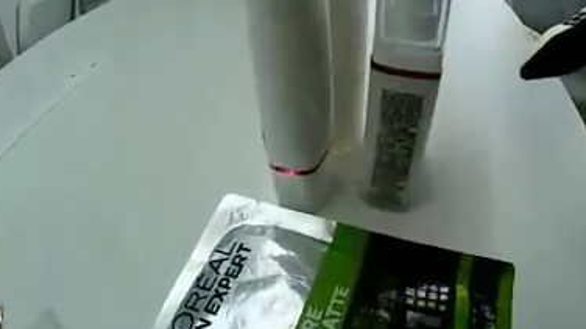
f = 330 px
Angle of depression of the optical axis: 42 deg
